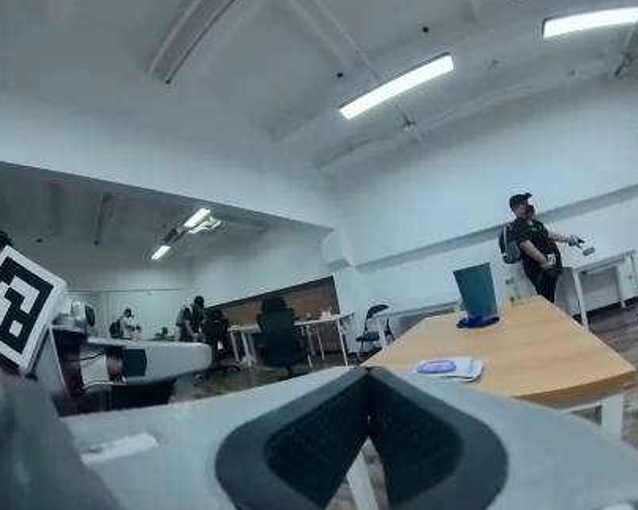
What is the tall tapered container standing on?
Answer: The wooden-topped table
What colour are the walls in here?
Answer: The walls are white.
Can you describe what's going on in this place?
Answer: This is a large white room with long ceiling lights, several tables and some dark chairs. A few people are standing around in different parts of it, including one in dark clothes and a cap on the right. Dark gripper fingers fill the bottom of the view, and a black-and-white square marker is at the left edge.
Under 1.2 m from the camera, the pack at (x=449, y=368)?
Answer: Yes.
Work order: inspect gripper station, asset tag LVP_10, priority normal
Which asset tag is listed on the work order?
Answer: LVP_10
